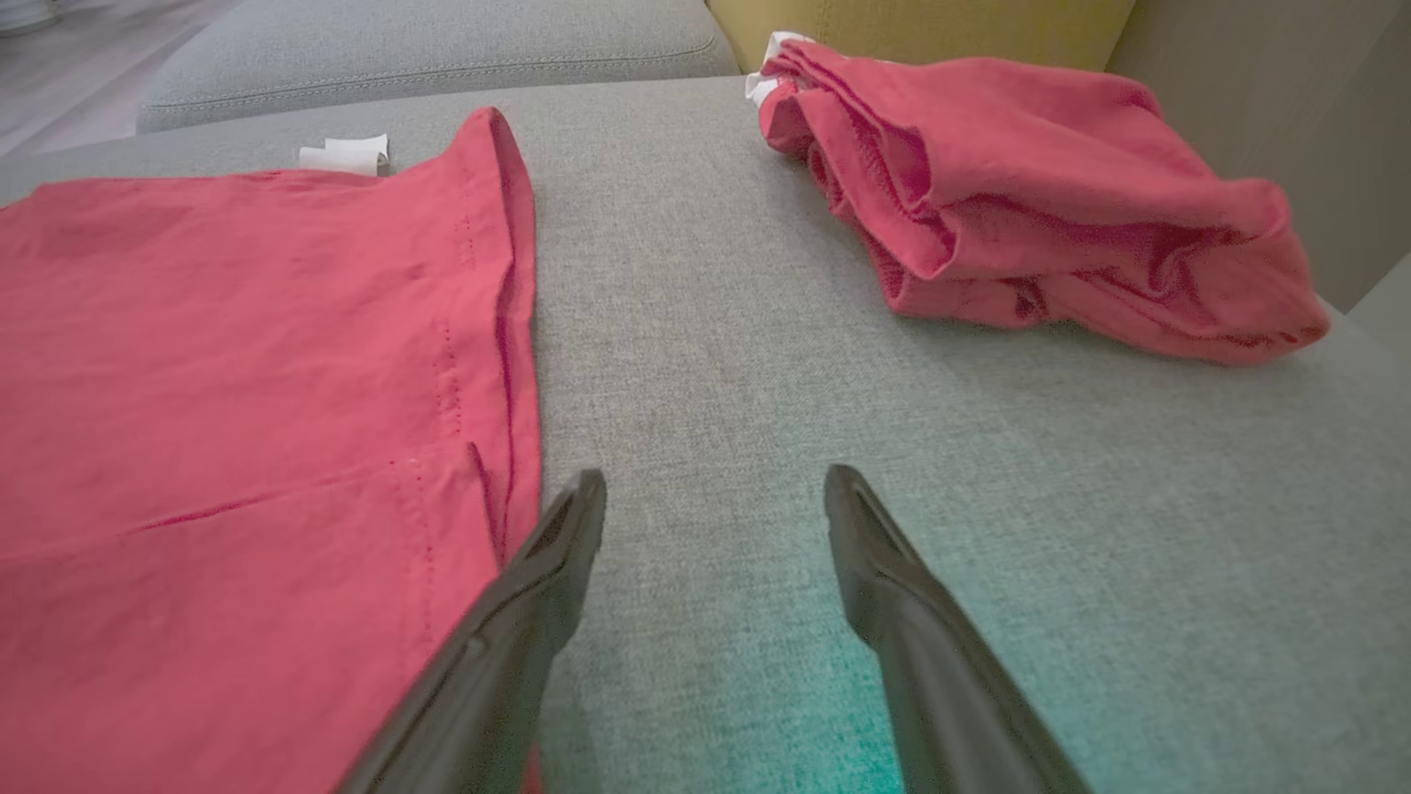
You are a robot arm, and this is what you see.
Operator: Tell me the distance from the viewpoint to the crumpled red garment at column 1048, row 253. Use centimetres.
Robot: 13.8 cm
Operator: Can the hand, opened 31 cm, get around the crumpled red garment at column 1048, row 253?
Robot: yes
